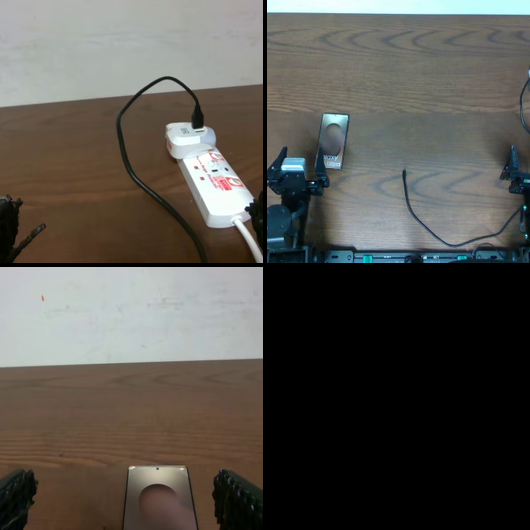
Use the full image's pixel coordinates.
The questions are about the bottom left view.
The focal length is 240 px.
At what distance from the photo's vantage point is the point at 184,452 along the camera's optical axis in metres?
0.338

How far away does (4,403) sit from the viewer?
1.514 ft

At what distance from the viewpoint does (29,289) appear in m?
0.522

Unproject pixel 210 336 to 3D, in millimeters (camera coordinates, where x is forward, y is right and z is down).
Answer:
(585, 193, -153)

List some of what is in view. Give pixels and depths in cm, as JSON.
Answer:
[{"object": "phone", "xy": [157, 497], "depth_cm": 26.6}]

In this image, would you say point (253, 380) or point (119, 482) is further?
point (253, 380)

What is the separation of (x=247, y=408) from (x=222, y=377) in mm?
121

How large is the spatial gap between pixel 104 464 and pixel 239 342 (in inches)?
18.51

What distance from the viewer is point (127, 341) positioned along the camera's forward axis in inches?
23.15

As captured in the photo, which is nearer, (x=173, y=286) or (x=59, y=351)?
(x=173, y=286)

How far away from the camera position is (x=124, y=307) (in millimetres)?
546

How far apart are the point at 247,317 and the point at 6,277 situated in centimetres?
55.8

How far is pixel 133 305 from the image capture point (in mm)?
544

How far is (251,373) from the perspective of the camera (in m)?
0.544

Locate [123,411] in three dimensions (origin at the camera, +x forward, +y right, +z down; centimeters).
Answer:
(42.8, -1.4, 2.4)

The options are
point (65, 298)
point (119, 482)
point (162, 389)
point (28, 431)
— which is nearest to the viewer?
point (119, 482)

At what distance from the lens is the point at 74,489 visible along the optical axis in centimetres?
28.7

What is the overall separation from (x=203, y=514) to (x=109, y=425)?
0.195 metres
